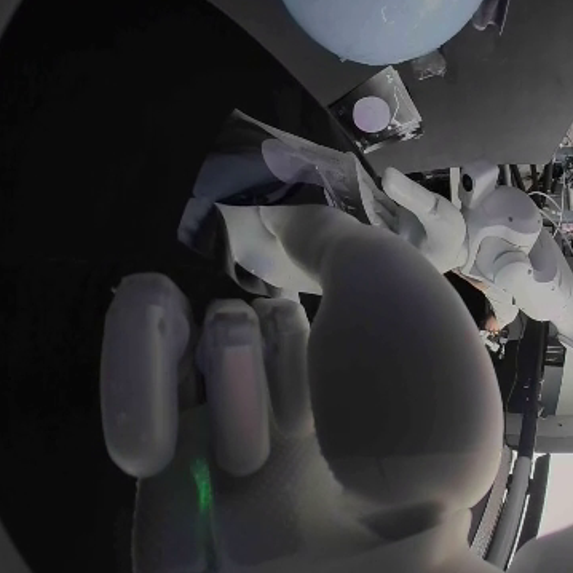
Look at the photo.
camera-to-point x=426, y=147 distance:
440 mm
distance between point x=426, y=147 and point x=441, y=82:
205 mm
point x=308, y=63 / point x=318, y=55 distance:
25 mm
3D dist point x=385, y=134 to point x=355, y=101:
99 mm
camera depth of point x=318, y=55:
285 mm
point x=466, y=112 distance from lens:
289 mm
point x=441, y=82 depth from viewpoint:
256 mm
depth at point x=308, y=63:
305 mm
